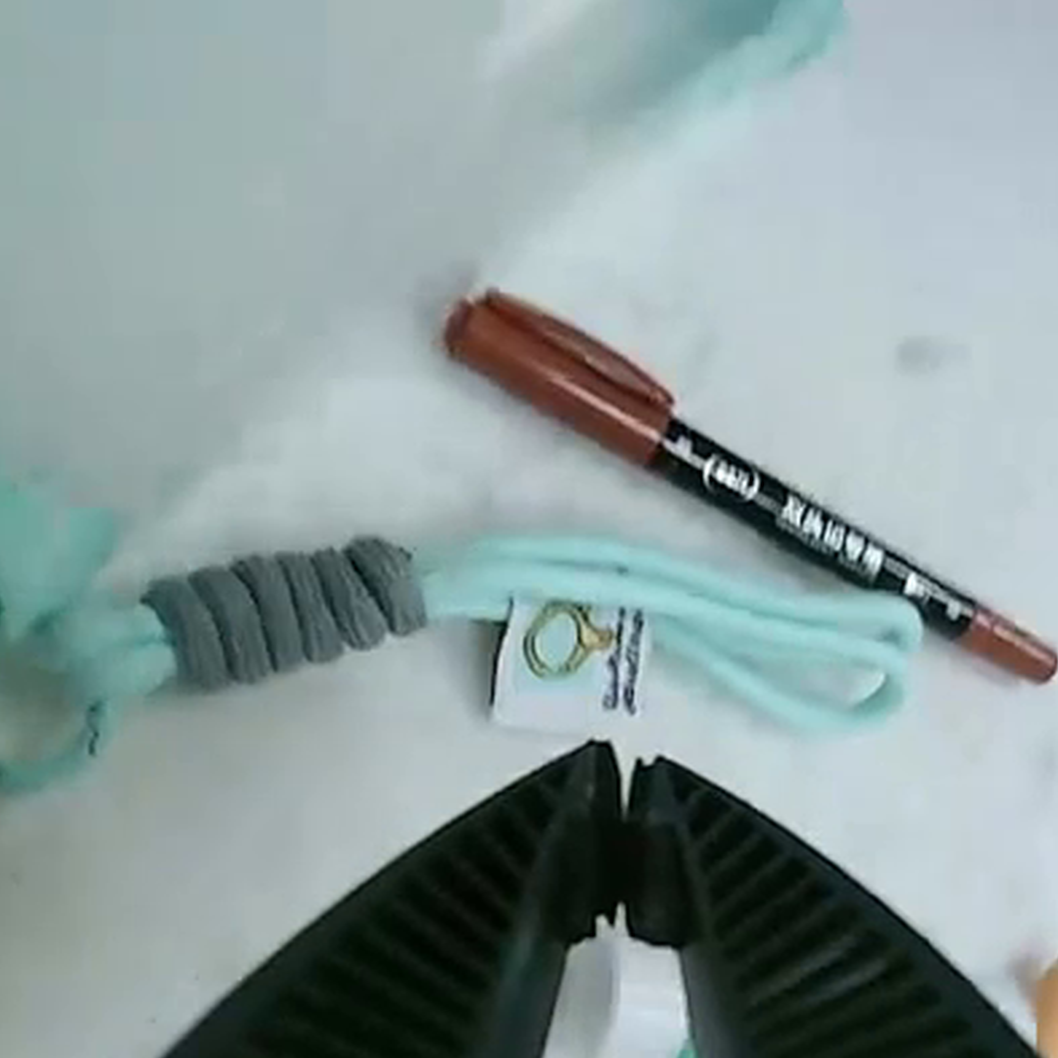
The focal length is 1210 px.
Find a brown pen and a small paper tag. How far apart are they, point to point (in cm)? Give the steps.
Brown pen: at (514, 342), depth ≈ 21.0 cm
Small paper tag: at (573, 661), depth ≈ 20.8 cm
Gap across the image ≈ 5.6 cm
Depth gap = 21.0 − 20.8 = 0.2 cm
Straight-line distance = √(gap across the image² + depth gap²) = √(5.6² + 0.2²) = 5.6 cm
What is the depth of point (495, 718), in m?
0.198
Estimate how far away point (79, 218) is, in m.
0.188
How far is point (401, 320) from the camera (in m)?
0.213
